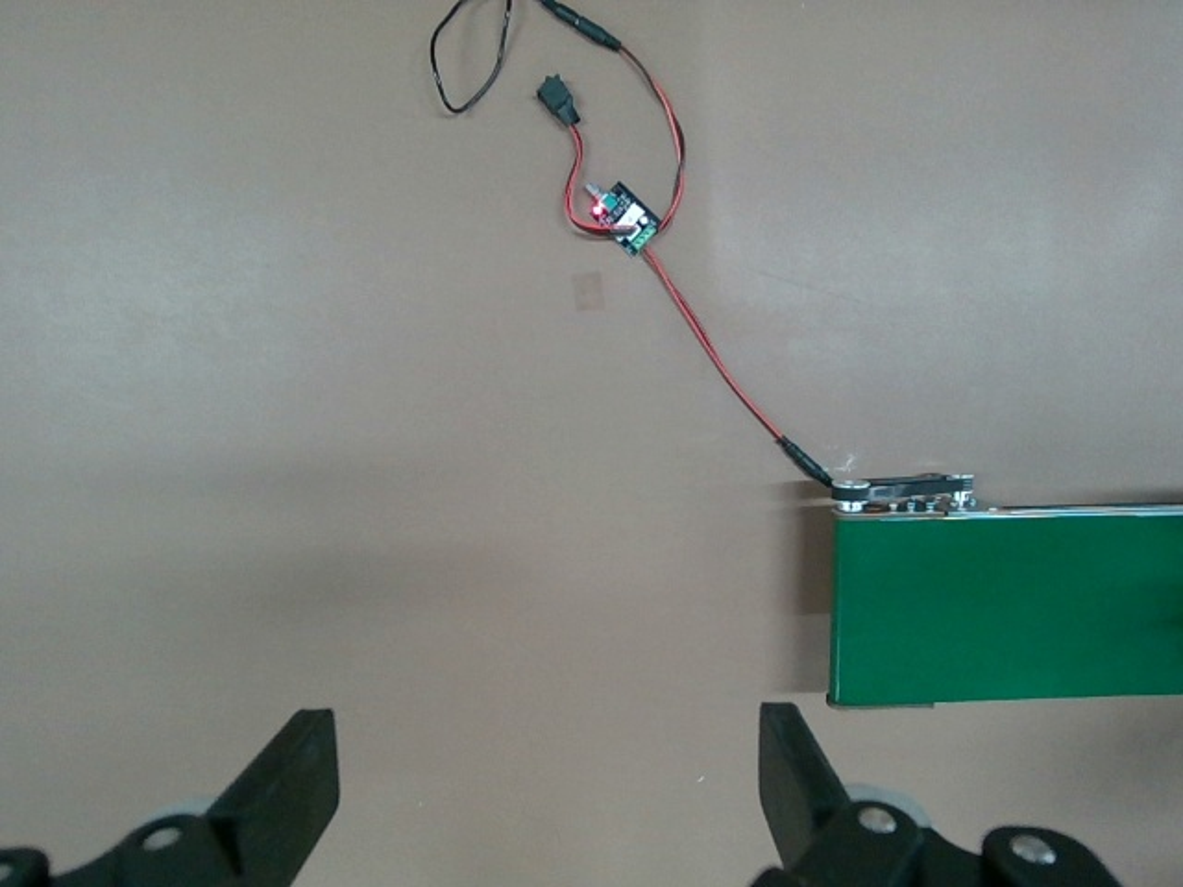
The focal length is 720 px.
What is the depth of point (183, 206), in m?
0.56
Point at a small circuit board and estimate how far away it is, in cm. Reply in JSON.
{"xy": [618, 207], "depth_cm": 55.9}
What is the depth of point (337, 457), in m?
0.59
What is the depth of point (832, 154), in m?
0.57
